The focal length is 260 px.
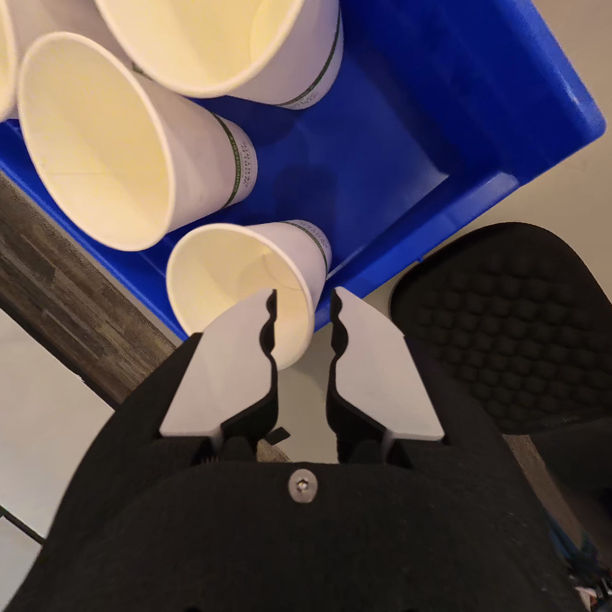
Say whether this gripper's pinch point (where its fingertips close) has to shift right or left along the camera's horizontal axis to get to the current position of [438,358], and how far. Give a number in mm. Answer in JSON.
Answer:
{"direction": "right", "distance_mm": 114}

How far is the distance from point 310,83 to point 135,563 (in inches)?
7.55

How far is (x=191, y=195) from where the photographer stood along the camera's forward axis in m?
0.138

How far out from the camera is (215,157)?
0.152 meters

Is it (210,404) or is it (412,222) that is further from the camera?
(412,222)

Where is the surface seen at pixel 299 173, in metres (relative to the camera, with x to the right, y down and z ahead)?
(-0.005, -0.105, 0.205)

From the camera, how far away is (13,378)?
5.749 ft

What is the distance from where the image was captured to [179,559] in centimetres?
4.0

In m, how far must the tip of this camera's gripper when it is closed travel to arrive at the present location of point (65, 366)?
2.640

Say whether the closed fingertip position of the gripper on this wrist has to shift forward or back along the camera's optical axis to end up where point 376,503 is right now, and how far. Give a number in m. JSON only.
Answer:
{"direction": "back", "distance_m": 0.097}

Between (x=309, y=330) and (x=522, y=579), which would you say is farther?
(x=309, y=330)

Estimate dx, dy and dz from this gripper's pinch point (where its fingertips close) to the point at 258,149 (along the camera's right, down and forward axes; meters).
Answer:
(-0.038, -0.118, 0.062)

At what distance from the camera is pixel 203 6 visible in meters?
0.116

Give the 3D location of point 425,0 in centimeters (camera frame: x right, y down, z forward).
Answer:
(4.5, -11.6, 9.8)

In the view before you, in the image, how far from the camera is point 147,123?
0.118 metres

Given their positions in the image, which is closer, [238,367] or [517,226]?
[238,367]

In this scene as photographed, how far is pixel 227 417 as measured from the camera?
6.5cm

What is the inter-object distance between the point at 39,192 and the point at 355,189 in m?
0.212

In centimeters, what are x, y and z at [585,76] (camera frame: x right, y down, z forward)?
(15.2, -12.5, 14.0)

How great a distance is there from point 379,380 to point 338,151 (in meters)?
0.178

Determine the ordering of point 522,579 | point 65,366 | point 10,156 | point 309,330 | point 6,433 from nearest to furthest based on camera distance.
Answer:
1. point 522,579
2. point 309,330
3. point 10,156
4. point 6,433
5. point 65,366

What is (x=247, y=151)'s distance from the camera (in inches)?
7.56

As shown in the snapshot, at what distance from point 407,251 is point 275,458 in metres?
1.942

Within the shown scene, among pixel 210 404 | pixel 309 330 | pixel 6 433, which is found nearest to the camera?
pixel 210 404

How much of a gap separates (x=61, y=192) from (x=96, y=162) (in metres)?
0.026

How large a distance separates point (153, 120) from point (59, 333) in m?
2.510

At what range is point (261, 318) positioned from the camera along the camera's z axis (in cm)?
10.2
